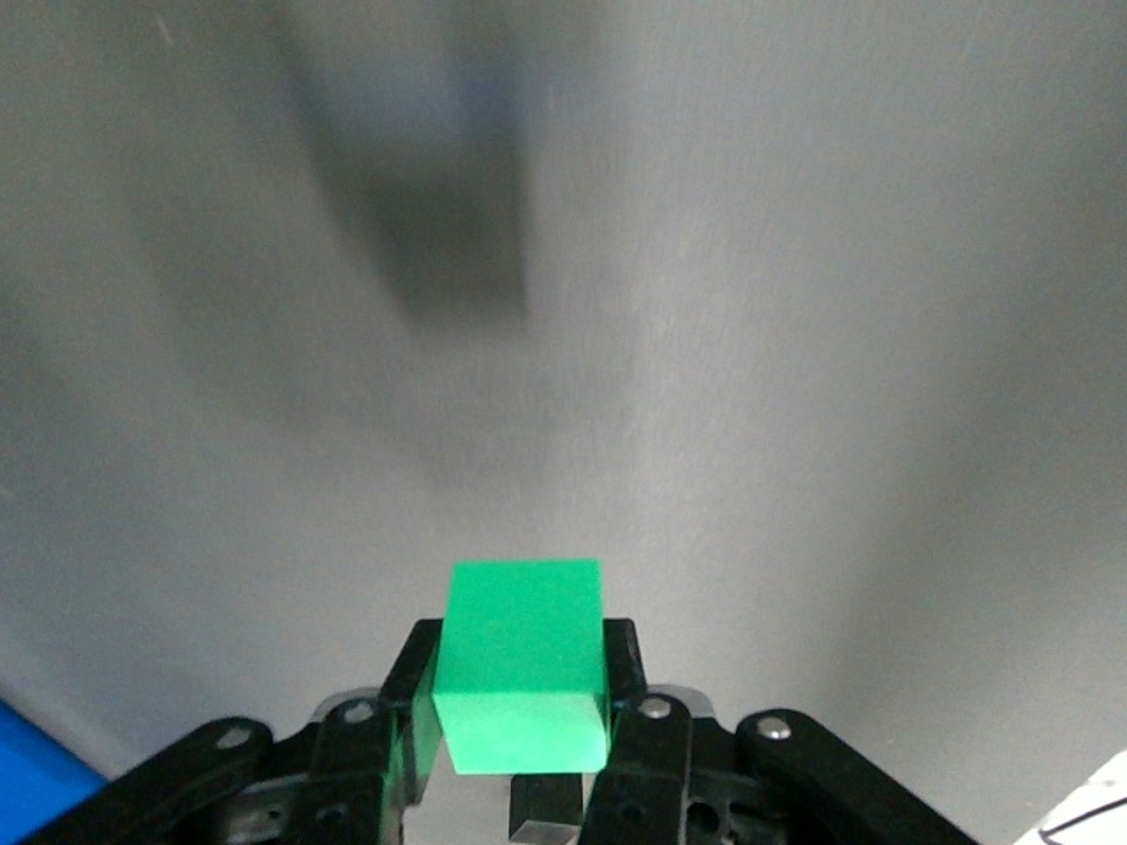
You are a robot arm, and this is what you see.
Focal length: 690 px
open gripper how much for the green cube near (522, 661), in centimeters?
3
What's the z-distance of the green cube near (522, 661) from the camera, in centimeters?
14
